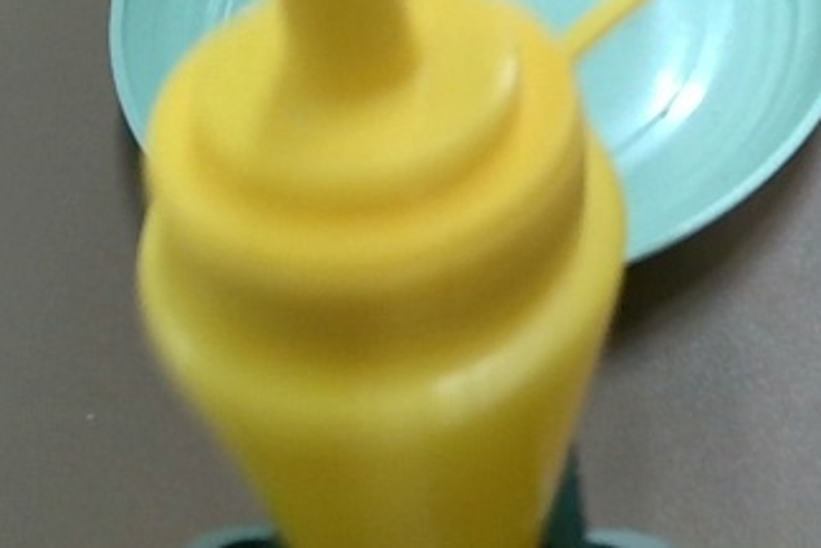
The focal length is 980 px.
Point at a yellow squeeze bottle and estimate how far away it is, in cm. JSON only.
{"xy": [385, 238], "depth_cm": 8.5}
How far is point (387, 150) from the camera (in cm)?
8.6
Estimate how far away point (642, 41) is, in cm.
26.4
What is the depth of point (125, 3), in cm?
26.3
